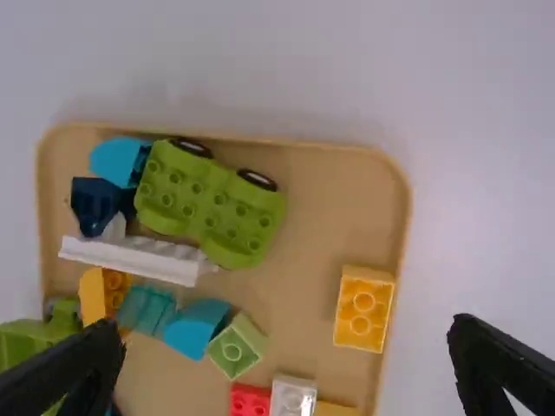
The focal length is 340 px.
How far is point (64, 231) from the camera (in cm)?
26.9
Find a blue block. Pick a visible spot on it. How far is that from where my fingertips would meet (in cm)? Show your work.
Where the fingertips would meet: pixel (286, 334), depth ≈ 9.5 cm
Blue block: pixel (203, 318), depth ≈ 23.2 cm
Forward = object depth − fingertip depth = 23.2 − 9.5 = 13.7 cm
Right of the fingertips ≈ -5.7 cm
Down from the fingertips ≈ 3.9 cm
Straight-line distance = √(forward² + right² + down²) = √(13.7² + (-5.7)² + 3.9²) = 15.3 cm
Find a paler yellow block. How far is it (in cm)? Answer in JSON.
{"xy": [102, 286], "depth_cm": 23.4}
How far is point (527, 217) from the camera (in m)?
0.207
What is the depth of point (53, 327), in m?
0.247
